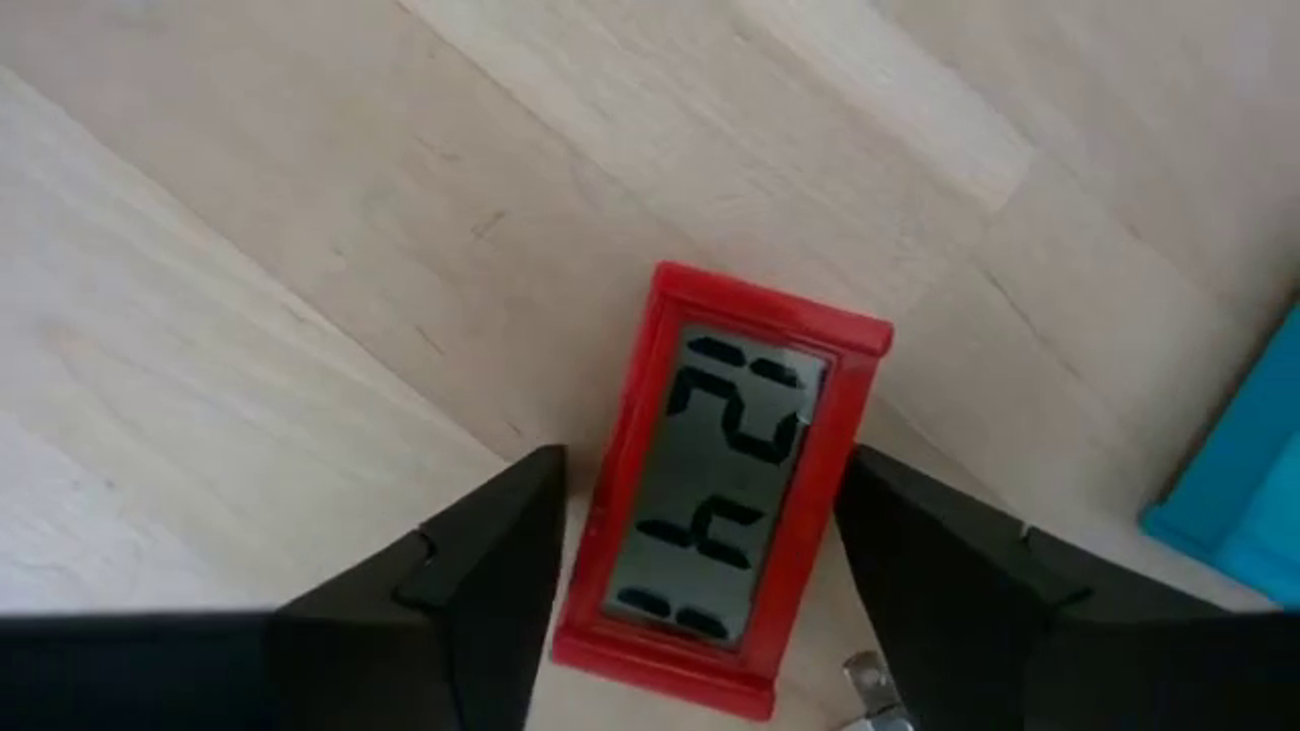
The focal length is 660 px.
The grey display: how wide? I'd say 0.020 m.
Okay, and how long is the grey display? Around 0.043 m, longest side.
Please tell me the depth of the grey display as seen from the camera. Looks like 0.090 m.
